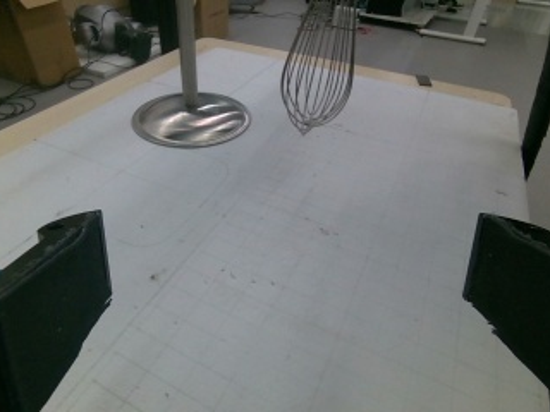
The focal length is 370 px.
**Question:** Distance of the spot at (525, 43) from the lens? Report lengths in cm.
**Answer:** 310 centimeters

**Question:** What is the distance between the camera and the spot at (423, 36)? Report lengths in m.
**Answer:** 3.09 meters

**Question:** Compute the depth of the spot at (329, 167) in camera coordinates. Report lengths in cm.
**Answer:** 41 centimeters

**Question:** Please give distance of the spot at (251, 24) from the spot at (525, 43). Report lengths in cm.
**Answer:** 220 centimeters

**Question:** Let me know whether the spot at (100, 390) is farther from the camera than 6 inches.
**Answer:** yes

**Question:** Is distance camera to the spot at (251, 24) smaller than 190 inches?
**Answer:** yes

